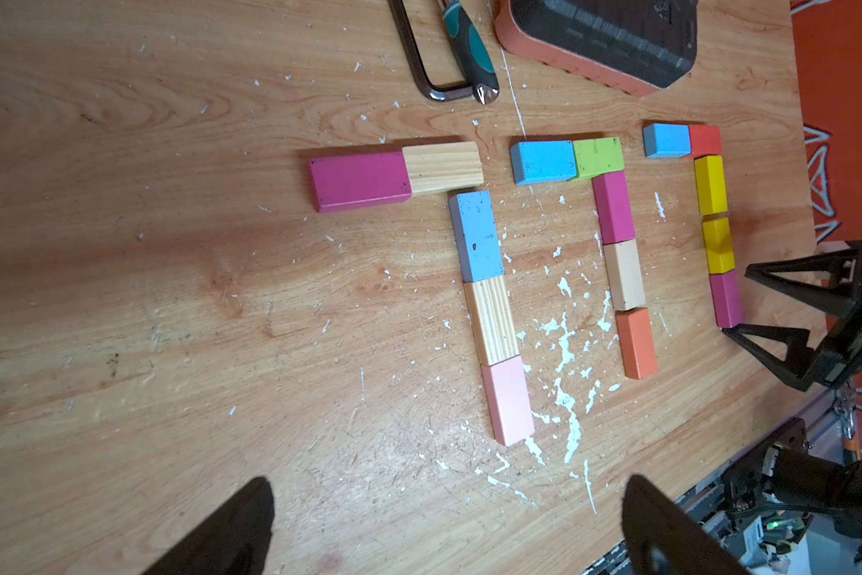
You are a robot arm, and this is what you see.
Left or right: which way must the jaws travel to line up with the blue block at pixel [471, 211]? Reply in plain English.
Relative to the end effector, the blue block at pixel [471, 211] falls on the right.
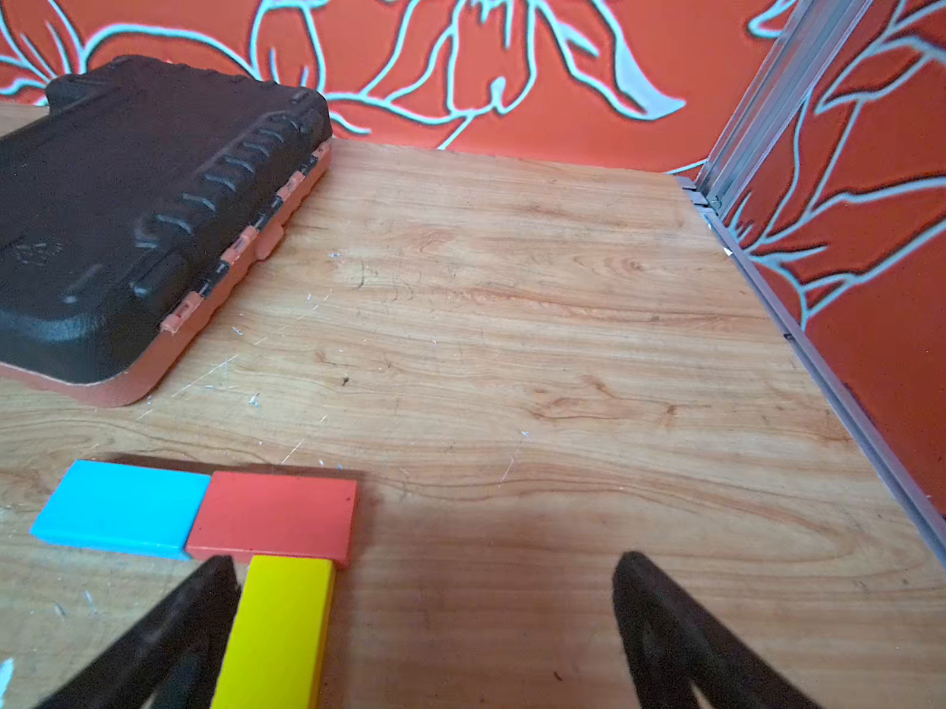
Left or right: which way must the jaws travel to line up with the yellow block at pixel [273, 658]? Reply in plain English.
Relative to the end effector, the yellow block at pixel [273, 658] falls on the left.
